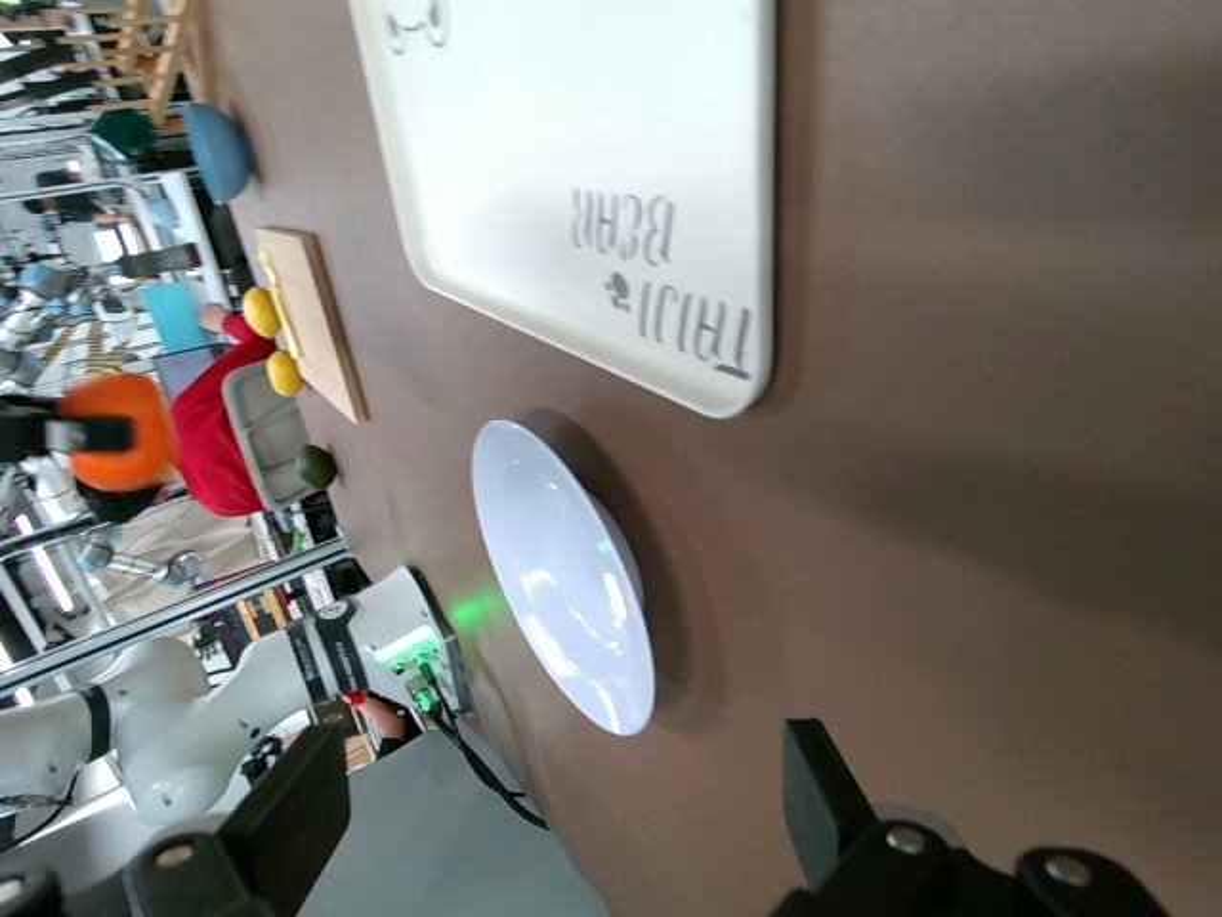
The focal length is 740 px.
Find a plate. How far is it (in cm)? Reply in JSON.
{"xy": [562, 558], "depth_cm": 52.1}
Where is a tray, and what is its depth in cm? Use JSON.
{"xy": [579, 148], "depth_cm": 34.5}
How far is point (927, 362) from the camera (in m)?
0.231
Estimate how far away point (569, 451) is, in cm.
47.6
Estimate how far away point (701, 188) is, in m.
0.285
